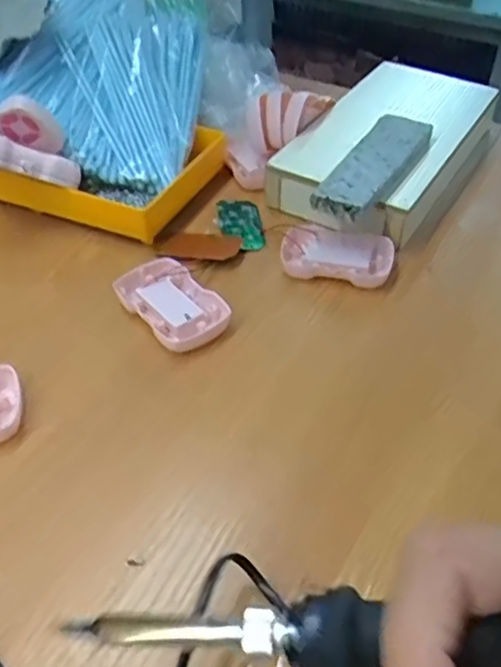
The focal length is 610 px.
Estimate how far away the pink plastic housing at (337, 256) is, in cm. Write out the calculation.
Edges: (280, 248), (394, 265)
Actual size ≈ 9.3 cm
Size in pixels = √((394 - 280)² + (265 - 248)²) = 115 px
Depth = focal length · actual size / size in pixels = 610 · 9.3 / 115 = 49.3 cm
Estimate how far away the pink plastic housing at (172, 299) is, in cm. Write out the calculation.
Edges: (135, 267), (211, 341)
Actual size ≈ 7.8 cm
Size in pixels = √((211 - 135)² + (341 - 267)²) = 106 px
Depth = focal length · actual size / size in pixels = 610 · 7.8 / 106 = 44.9 cm
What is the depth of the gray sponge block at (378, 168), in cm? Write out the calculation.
Edges: (420, 121), (334, 215)
Actual size ≈ 10.7 cm
Size in pixels = √((420 - 334)² + (215 - 121)²) = 127 px
Depth = focal length · actual size / size in pixels = 610 · 10.7 / 127 = 51.4 cm
